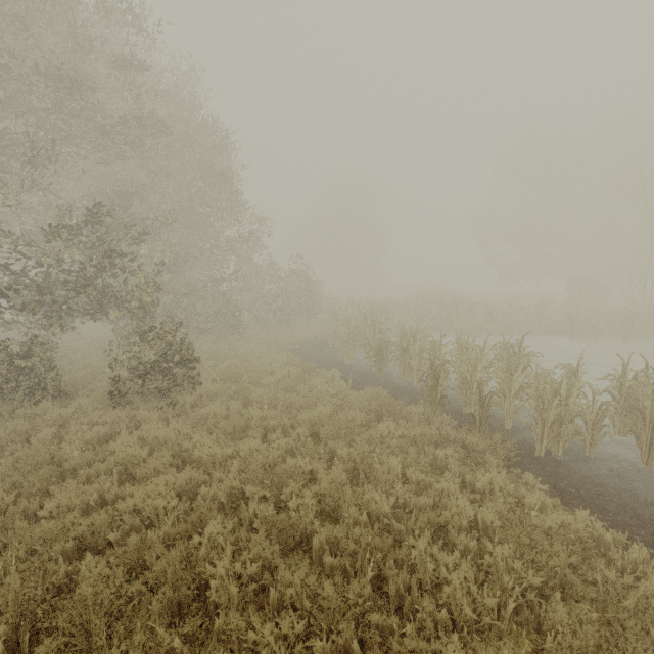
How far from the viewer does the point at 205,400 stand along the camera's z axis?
891cm

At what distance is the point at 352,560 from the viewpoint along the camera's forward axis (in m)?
4.07

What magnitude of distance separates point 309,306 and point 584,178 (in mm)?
31277

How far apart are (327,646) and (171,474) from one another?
12.5ft

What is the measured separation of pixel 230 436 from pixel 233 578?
11.9 feet

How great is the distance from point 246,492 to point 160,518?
4.07ft

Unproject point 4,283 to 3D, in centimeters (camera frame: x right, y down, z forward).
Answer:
(-933, -126, 946)

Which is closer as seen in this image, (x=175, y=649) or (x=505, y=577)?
(x=175, y=649)

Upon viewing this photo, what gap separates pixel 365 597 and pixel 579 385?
687 cm

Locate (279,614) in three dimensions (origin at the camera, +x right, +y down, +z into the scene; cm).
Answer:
(-52, 318, 361)

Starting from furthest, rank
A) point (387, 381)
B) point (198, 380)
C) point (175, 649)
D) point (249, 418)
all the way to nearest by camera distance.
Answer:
point (387, 381) > point (198, 380) > point (249, 418) > point (175, 649)

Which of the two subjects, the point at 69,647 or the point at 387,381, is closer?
the point at 69,647

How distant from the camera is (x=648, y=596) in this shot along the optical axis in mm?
3512

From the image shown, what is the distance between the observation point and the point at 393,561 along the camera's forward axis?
4105 millimetres

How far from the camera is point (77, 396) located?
32.7 feet

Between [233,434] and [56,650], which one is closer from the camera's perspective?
[56,650]

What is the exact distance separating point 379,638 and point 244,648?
1.32 meters

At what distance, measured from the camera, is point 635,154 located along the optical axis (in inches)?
1139

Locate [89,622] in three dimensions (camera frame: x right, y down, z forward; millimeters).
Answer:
(-2431, 3027, 3346)

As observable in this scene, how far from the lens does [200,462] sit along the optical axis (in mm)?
6059

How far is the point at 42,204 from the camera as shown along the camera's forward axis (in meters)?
14.8

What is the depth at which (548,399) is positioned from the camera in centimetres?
650

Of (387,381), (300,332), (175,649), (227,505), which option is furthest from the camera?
(300,332)
